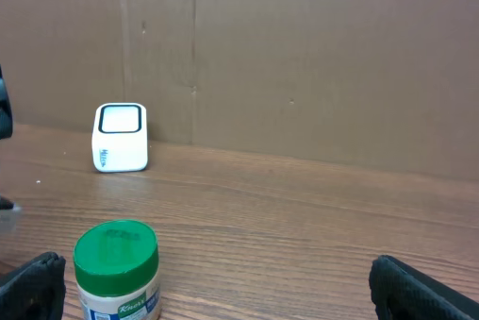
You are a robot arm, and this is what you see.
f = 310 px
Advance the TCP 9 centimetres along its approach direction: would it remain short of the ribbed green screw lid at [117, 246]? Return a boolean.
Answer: True
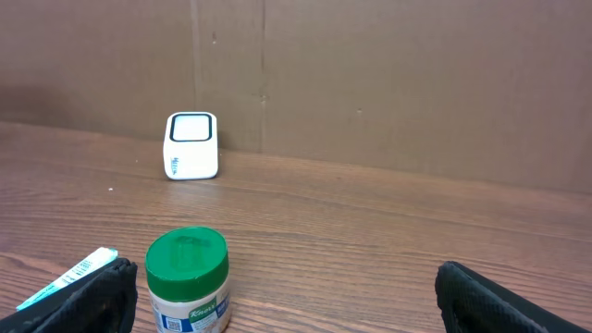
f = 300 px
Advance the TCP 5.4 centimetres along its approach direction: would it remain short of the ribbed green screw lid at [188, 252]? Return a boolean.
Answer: True
